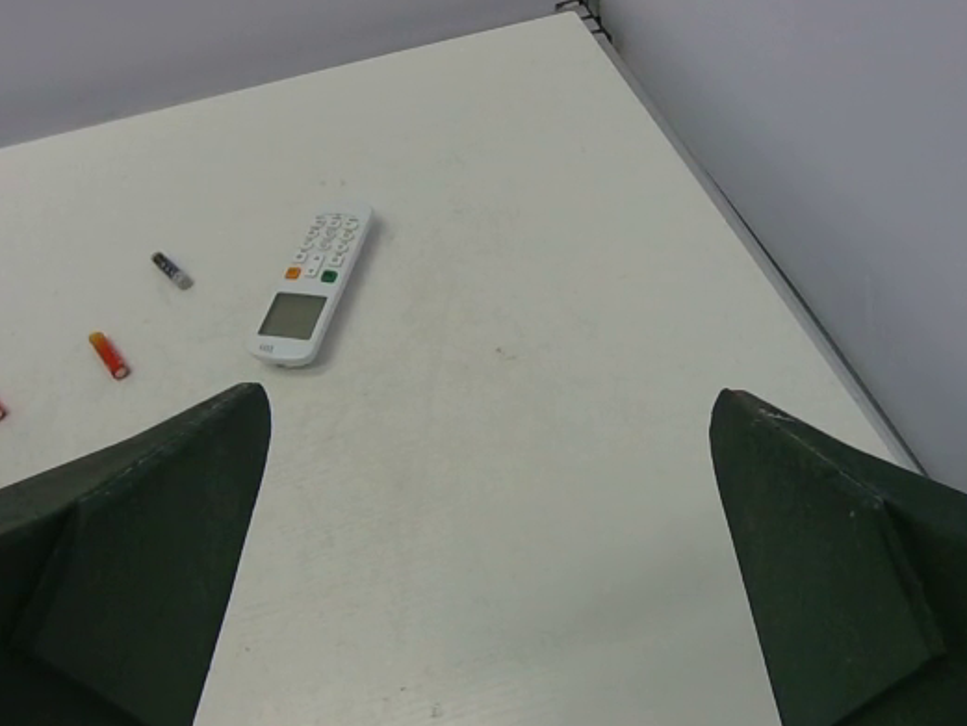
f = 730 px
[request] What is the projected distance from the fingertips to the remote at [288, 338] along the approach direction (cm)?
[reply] About 20.1 cm.
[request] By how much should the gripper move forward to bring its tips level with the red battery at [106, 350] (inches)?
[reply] About 8.3 in.
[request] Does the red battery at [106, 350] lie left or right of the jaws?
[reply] Left.
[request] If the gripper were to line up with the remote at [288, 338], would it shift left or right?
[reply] Left.
